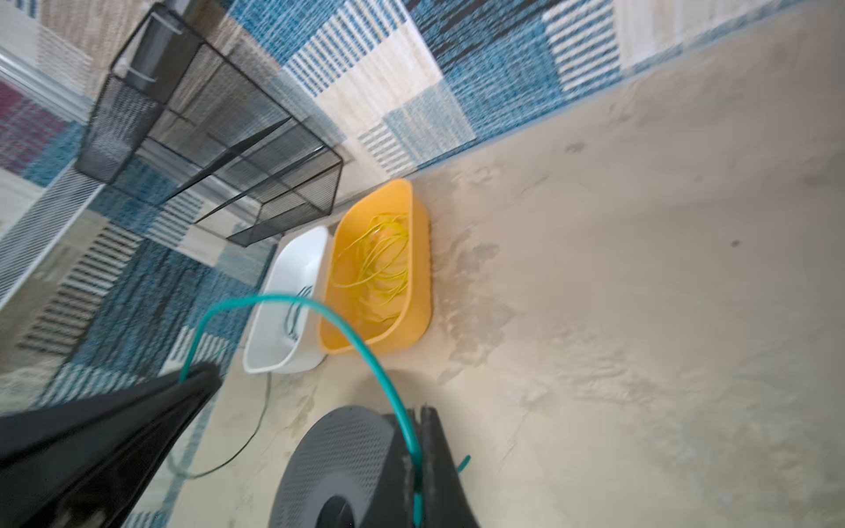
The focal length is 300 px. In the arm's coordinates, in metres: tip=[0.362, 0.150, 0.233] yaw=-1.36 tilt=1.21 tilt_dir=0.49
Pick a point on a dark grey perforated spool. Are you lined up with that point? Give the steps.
Dark grey perforated spool: at (341, 455)
Spot straight below the gripper: (574, 473)
Gap right in the image ≈ -0.199 m
Gap up in the image ≈ 0.018 m
Image right, in the arm's axes = (cos(yaw), sin(yaw)) = (cos(-1.36), sin(-1.36)) = (0.209, -0.978)
Image up, in the arm's axes = (-sin(yaw), cos(yaw)) = (0.978, 0.209)
Move = gap right · image right + gap up · image up = -0.199 · (0.209, -0.978) + 0.018 · (0.978, 0.209) = (-0.024, 0.198) m
New position = tip + move = (0.362, 0.150) + (-0.024, 0.198) = (0.338, 0.348) m
Length of the move = √((-0.024)² + 0.198²) = 0.199 m
Lined up (within 0.02 m)? 0.199 ≥ 0.02, so no
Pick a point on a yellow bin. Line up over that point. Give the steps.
Yellow bin: at (388, 338)
Spot straight below the gripper: (574, 473)
Gap right in the image ≈ -0.149 m
Gap up in the image ≈ 0.123 m
Image right, in the arm's axes = (cos(yaw), sin(yaw)) = (cos(-1.36), sin(-1.36)) = (0.209, -0.978)
Image up, in the arm's axes = (-sin(yaw), cos(yaw)) = (0.978, 0.209)
Move = gap right · image right + gap up · image up = -0.149 · (0.209, -0.978) + 0.123 · (0.978, 0.209) = (0.089, 0.171) m
New position = tip + move = (0.362, 0.150) + (0.089, 0.171) = (0.451, 0.321) m
Length of the move = √(0.089² + 0.171²) = 0.193 m
Lined up before moving (within 0.02 m)? 0.193 ≥ 0.02, so no
